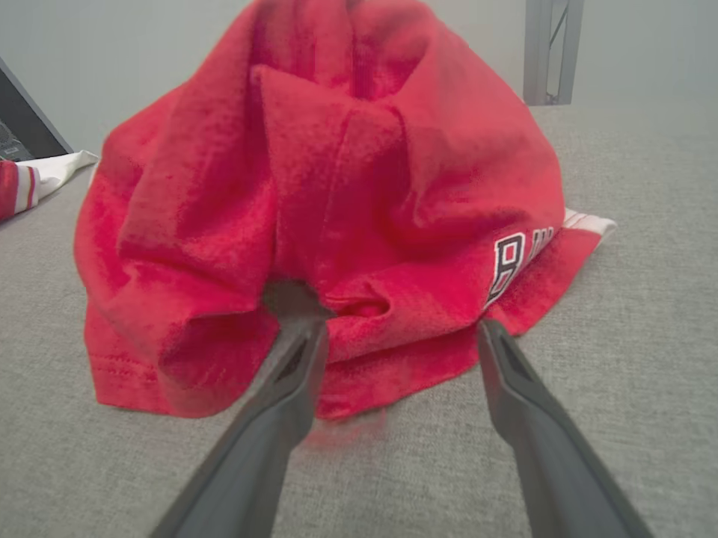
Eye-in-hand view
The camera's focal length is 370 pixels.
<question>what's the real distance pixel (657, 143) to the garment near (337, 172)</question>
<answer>~21.1 cm</answer>
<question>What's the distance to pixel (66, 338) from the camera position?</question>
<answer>~19.0 cm</answer>
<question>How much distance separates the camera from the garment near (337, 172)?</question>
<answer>~10.0 cm</answer>
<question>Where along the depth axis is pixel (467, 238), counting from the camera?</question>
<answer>~11.7 cm</answer>
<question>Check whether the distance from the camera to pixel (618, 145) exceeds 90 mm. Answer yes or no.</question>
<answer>Yes</answer>
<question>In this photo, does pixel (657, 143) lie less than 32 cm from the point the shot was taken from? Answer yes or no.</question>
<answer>Yes</answer>
